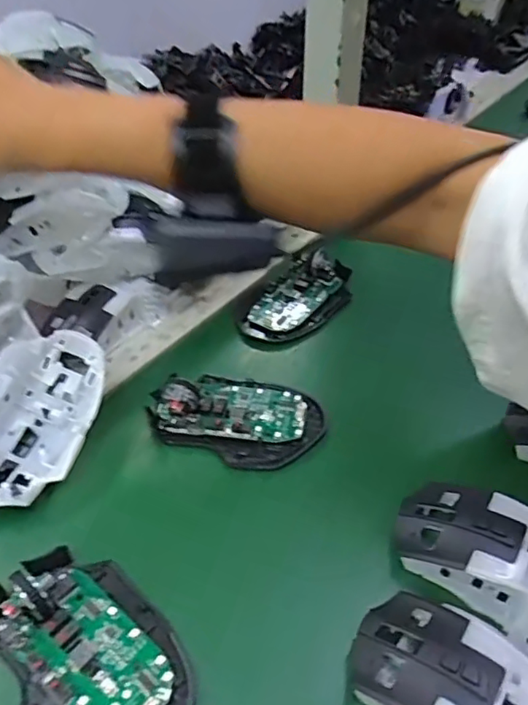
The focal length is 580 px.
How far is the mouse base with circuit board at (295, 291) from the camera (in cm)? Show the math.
Endpoints: (250, 341), (342, 264)
Actual span ~ 10.0 cm
Span in the image = sqrt((342 - 250)**2 + (341 - 264)**2) = 120 px
Depth = focal length * actual span / span in the image = 580 * 10.0 / 120 = 48.3 cm
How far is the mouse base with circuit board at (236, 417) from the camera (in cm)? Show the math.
Endpoints: (146, 407), (325, 434)
Actual span ~ 12.0 cm
Span in the image = sqrt((325 - 146)**2 + (434 - 407)**2) = 181 px
Depth = focal length * actual span / span in the image = 580 * 12.0 / 181 = 38.5 cm
